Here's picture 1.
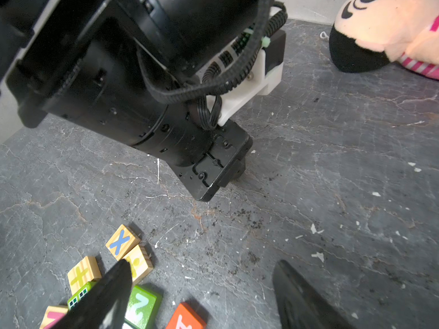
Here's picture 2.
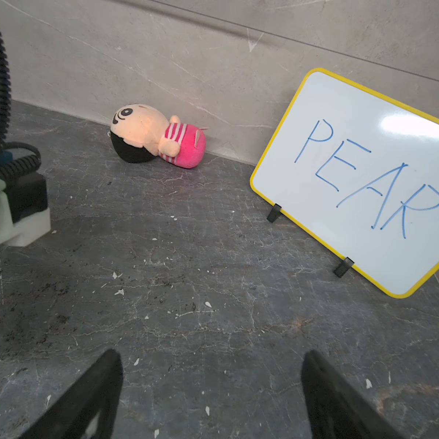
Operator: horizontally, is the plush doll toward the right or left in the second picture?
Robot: left
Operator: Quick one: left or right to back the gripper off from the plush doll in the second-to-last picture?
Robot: left
